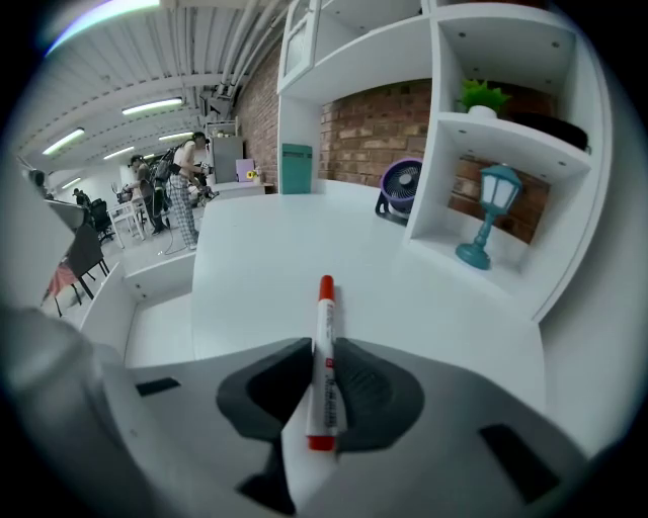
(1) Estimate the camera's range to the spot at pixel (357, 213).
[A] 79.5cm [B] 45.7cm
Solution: B
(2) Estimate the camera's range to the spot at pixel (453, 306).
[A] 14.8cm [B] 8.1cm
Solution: A
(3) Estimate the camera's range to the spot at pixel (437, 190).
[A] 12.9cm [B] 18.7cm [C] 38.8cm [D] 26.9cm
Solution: D
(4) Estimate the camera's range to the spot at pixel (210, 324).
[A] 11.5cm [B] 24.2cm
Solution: A
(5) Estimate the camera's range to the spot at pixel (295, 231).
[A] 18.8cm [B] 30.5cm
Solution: B
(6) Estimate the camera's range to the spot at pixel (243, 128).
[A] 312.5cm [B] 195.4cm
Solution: B
